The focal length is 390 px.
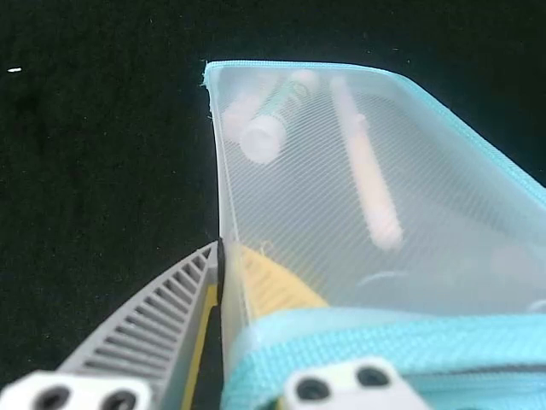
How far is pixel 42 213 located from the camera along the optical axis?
233 millimetres

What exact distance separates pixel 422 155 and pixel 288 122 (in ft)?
0.282

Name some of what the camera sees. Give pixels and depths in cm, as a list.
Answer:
- pouch (341,222): 22.2 cm
- pale stick (367,176): 23.2 cm
- white capped tube (263,137): 23.8 cm

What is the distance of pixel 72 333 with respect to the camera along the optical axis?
22.7cm

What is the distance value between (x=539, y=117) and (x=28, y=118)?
32.6cm

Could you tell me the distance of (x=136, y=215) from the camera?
235 mm

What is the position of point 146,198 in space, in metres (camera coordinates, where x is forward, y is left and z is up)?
(0.237, 0.072, 0.001)

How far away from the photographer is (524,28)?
0.260m

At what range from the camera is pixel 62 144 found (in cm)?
23.7

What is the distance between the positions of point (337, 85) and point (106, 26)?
0.152m

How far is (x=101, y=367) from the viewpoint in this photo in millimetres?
80

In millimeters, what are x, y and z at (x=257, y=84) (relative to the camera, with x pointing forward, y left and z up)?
(251, 4, 74)

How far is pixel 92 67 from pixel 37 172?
0.237 ft

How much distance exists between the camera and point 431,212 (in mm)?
225

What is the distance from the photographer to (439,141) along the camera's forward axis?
0.246m
